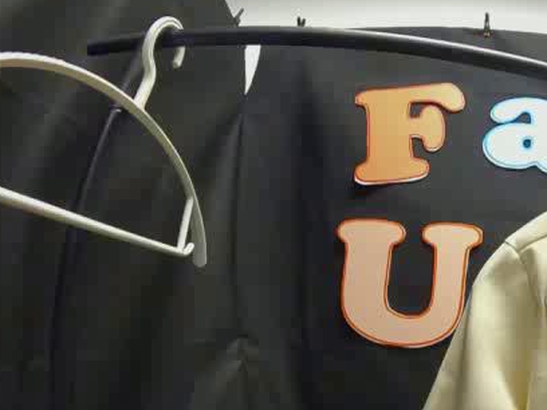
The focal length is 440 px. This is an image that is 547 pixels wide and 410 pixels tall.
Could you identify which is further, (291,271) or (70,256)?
(291,271)

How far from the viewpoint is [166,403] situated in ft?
2.486

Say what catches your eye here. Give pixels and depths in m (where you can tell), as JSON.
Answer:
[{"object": "empty white hanger", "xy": [26, 141]}, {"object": "black rail", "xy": [400, 44], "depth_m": 0.306}]

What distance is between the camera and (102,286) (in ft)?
2.220

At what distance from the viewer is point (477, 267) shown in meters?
0.813

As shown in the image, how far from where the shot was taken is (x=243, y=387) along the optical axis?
0.911 metres

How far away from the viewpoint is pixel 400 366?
82.3cm

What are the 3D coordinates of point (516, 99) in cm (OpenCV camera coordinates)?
(57.8, -32.8, 92.4)

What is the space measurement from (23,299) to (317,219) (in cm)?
69.1

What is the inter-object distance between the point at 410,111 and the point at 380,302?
1.804 feet

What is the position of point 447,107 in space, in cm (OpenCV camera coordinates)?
(41.2, -29.0, 98.6)

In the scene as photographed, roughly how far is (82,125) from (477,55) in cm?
56.8

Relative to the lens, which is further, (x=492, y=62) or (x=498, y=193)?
(x=498, y=193)

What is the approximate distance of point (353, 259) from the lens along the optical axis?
0.935m

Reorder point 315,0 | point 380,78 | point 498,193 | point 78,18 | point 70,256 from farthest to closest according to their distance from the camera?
point 315,0, point 380,78, point 498,193, point 78,18, point 70,256

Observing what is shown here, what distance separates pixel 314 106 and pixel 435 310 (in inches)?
26.89

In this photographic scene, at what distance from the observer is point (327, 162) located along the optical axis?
3.448ft

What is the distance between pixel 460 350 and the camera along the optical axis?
30.5 cm
